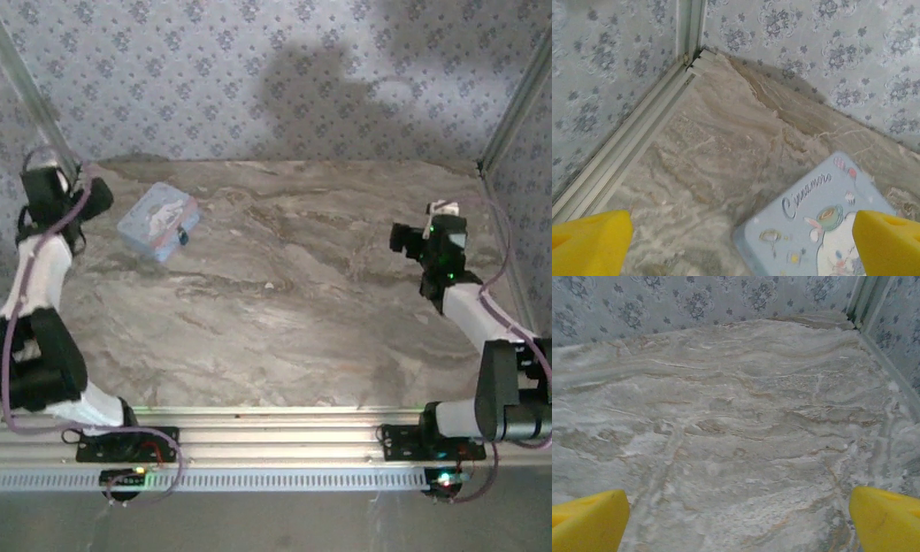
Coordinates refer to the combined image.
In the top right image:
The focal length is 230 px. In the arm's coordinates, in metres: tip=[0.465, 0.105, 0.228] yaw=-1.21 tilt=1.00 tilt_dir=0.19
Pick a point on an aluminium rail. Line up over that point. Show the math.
Aluminium rail: at (627, 143)
Going straight down, the gripper lands at: (697, 253)
Gap right in the image ≈ -0.114 m
Gap up in the image ≈ 0.136 m
Image right, in the arm's axes = (cos(yaw), sin(yaw)) = (cos(-1.21), sin(-1.21)) = (0.353, -0.936)
Image up, in the arm's axes = (-sin(yaw), cos(yaw)) = (0.936, 0.353)
Move = gap right × image right + gap up × image up = -0.114 × (0.353, -0.936) + 0.136 × (0.936, 0.353) = (0.087, 0.155) m
New position = tip + move = (0.465, 0.105) + (0.087, 0.155) = (0.552, 0.260) m
Length of the move = √(0.087² + 0.155²) = 0.178 m
Lined up to begin with (within 0.02 m)? 0.178 ≥ 0.02, so no
